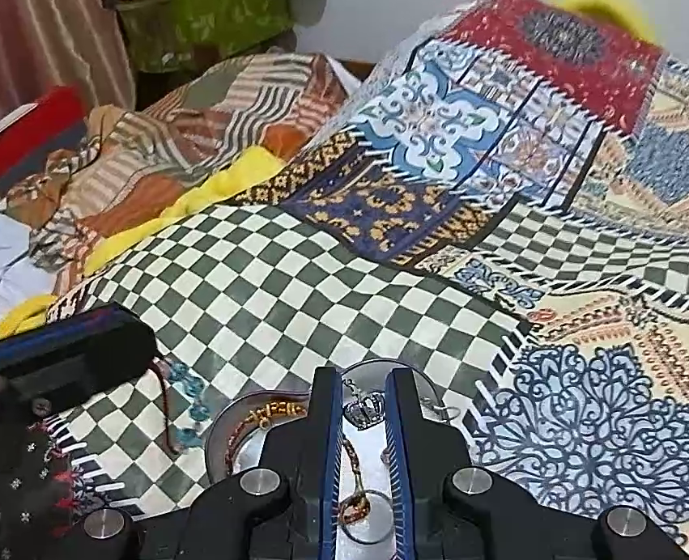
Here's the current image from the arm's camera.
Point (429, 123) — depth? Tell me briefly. The photo places point (429, 123) at a depth of 43.7 cm.
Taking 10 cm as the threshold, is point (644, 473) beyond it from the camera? yes
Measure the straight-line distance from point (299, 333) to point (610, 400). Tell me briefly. The distance of point (299, 333) from point (610, 400) is about 15.9 cm.
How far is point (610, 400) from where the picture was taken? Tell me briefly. Point (610, 400) lies at roughly 20.7 cm from the camera.
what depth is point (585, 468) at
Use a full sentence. From where the picture was taken, point (585, 468) is about 18.9 cm away.
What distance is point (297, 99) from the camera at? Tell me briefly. The distance from the camera to point (297, 99) is 91.8 cm.
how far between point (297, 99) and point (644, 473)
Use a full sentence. Point (644, 473) lies at a distance from point (297, 99) of about 88.5 cm.
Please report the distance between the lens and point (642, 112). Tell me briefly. The photo places point (642, 112) at a depth of 46.0 cm.
